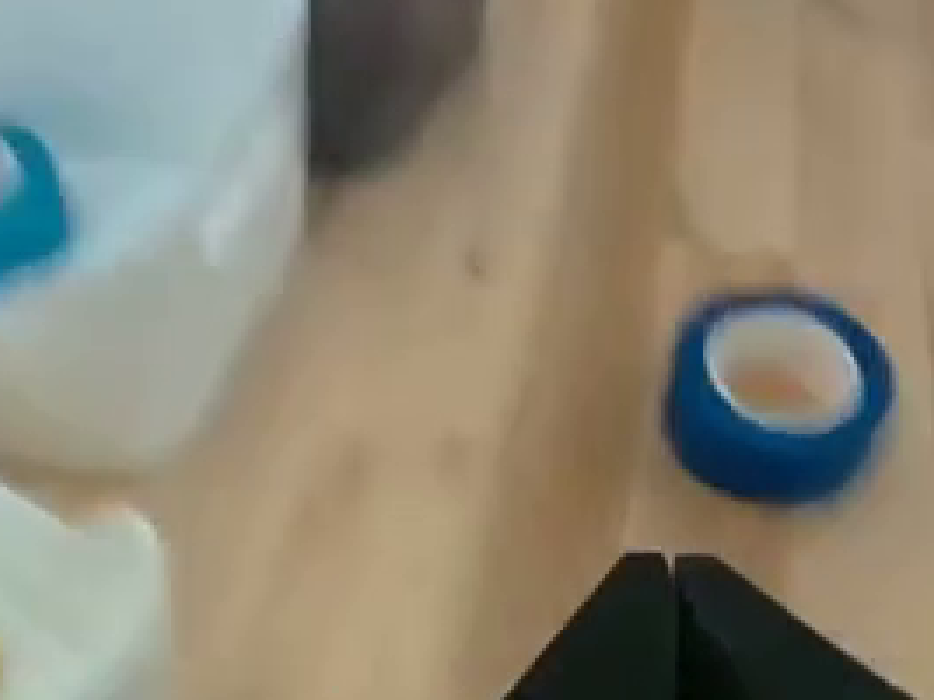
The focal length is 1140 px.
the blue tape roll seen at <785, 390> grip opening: 58 mm
